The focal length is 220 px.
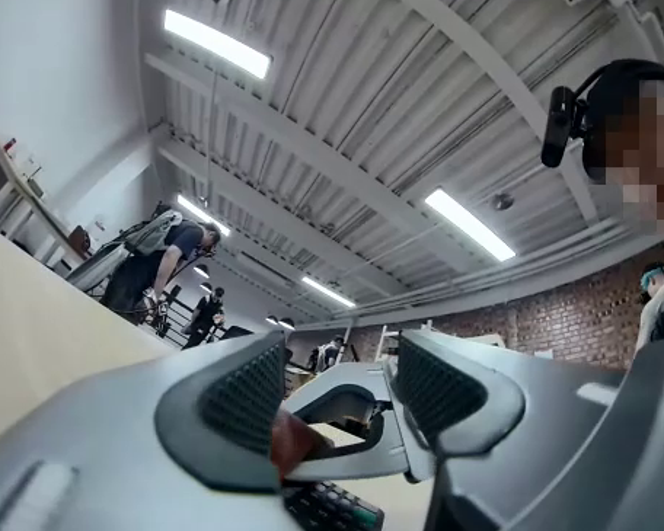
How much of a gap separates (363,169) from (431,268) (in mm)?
2154

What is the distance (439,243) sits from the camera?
110.78 inches

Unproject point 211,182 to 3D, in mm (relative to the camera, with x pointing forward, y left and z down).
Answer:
(3240, 2033, -1331)

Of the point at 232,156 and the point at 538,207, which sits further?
the point at 232,156

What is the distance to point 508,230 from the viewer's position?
234.6 cm

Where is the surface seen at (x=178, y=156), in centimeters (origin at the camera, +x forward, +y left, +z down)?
(303.3, 268.2, -177.7)

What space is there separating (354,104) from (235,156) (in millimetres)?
2122

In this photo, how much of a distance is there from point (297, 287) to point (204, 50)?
15.106ft

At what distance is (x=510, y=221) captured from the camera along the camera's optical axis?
2238 millimetres

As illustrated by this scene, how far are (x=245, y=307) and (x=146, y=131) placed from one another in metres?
3.972

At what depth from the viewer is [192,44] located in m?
1.563

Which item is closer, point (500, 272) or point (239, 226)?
point (500, 272)

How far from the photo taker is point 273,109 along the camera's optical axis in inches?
82.86

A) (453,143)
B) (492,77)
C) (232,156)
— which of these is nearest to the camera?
(492,77)

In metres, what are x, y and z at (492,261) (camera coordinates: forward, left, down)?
(2.912, -2.450, 0.010)

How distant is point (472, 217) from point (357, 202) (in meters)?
1.592

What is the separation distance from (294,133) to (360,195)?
1.061m

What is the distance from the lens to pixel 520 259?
7.440ft

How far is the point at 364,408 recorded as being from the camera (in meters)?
0.192

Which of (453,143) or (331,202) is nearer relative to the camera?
(453,143)

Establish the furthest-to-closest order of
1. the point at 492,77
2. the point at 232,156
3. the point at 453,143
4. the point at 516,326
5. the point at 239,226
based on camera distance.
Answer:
the point at 239,226
the point at 232,156
the point at 516,326
the point at 453,143
the point at 492,77

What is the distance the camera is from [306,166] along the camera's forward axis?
272.7 centimetres

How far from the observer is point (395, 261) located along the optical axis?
149.74 inches
